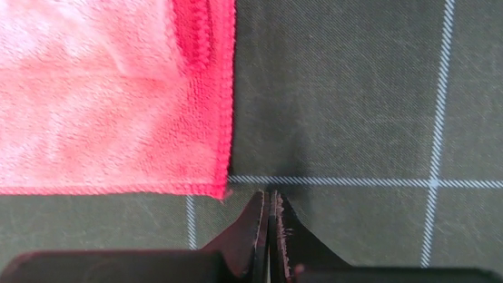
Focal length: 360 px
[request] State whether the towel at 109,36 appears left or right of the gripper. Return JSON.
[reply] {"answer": "left"}
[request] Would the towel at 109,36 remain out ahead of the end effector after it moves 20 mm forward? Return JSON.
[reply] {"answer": true}
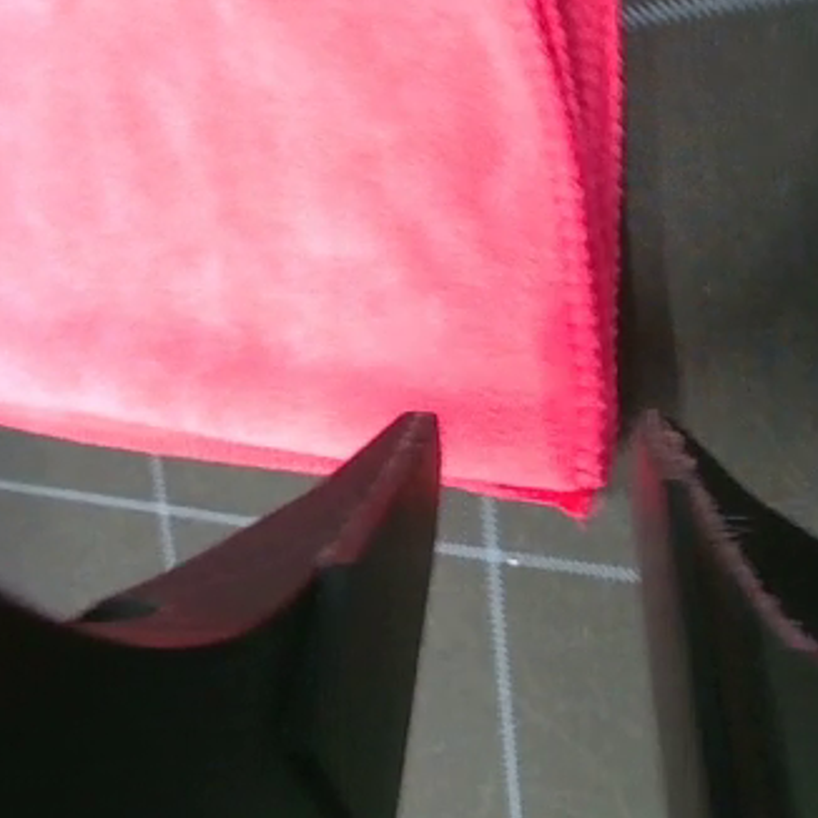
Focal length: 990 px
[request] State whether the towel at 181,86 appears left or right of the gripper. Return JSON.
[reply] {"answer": "left"}
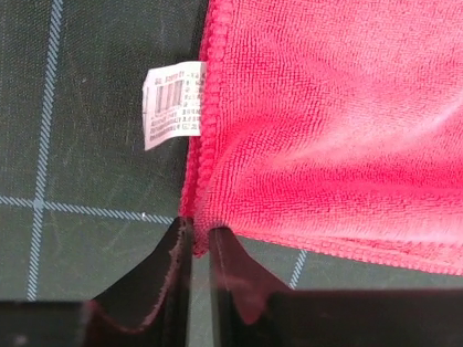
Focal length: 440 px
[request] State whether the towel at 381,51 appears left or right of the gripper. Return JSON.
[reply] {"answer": "right"}
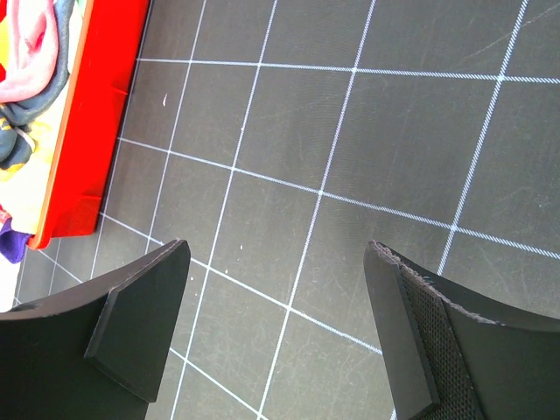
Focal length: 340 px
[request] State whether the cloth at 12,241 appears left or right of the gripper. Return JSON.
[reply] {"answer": "left"}
